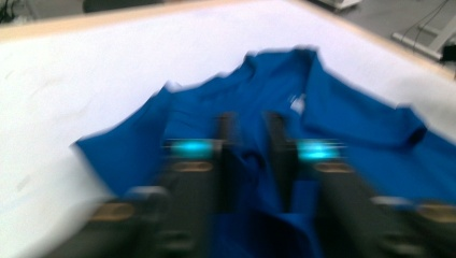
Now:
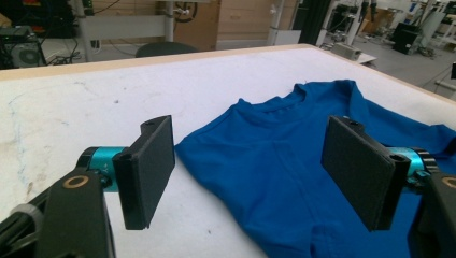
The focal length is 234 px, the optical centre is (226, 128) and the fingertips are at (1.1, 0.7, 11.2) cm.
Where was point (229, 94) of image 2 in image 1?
[158, 73]
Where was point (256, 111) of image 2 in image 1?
[183, 101]
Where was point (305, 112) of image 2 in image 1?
[253, 93]
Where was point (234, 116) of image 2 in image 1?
[152, 112]
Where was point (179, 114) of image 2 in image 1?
[78, 114]
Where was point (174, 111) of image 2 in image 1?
[73, 109]
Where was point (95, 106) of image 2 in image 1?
out of view
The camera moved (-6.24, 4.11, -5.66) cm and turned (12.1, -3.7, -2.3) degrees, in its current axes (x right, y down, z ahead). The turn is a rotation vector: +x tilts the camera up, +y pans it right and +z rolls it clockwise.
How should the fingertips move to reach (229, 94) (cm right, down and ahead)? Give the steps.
In image 1: (158, 73)
Lens distortion: small
Corrected for the turn = (158, 73) rotated by (-12.1, 3.7, 2.3) degrees = (177, 122)
Parallax in x = 177 - 229 = -52 px
Pixels from centre = 177 - 226 = -49 px
Depth = (focal length · move right - pixels from centre · move ahead) / parallax = (234 · (-6.24) - (-49) · (-5.66)) / (-52) = (-1460.16 - 277.34) / (-52) = -1737.5 / (-52) = 33.4 cm
Right of the camera = (x - centre x) · depth / focal length = (229 - 226) · 33.4 / 234 = 0.4 cm
Down from the camera = (y - centre y) · depth / focal length = (94 - 128) · 33.4 / 234 = -4.9 cm
From the fingertips = (right, down, depth) - fingertips = (0.4, -4.9, 33.4) - (1.1, 0.7, 11.2) = (-0.7, -5.6, 22.2) cm
Between the fingers? no
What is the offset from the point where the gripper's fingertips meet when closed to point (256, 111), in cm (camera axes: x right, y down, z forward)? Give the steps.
In image 1: (183, 101)
Lens distortion: small
Corrected for the turn = (183, 101) rotated by (-12.1, 3.7, 2.3) degrees = (199, 149)
Parallax in x = 199 - 256 = -57 px
Pixels from centre = 199 - 226 = -27 px
Depth = (focal length · move right - pixels from centre · move ahead) / parallax = (234 · (-6.24) - (-27) · (-5.66)) / (-57) = (-1460.16 - 152.82) / (-57) = -1612.98 / (-57) = 28.3 cm
Right of the camera = (x - centre x) · depth / focal length = (256 - 226) · 28.3 / 234 = 3.6 cm
Down from the camera = (y - centre y) · depth / focal length = (111 - 128) · 28.3 / 234 = -2.1 cm
From the fingertips = (right, down, depth) - fingertips = (3.6, -2.1, 28.3) - (1.1, 0.7, 11.2) = (2.5, -2.8, 17.1) cm
Between the fingers? no
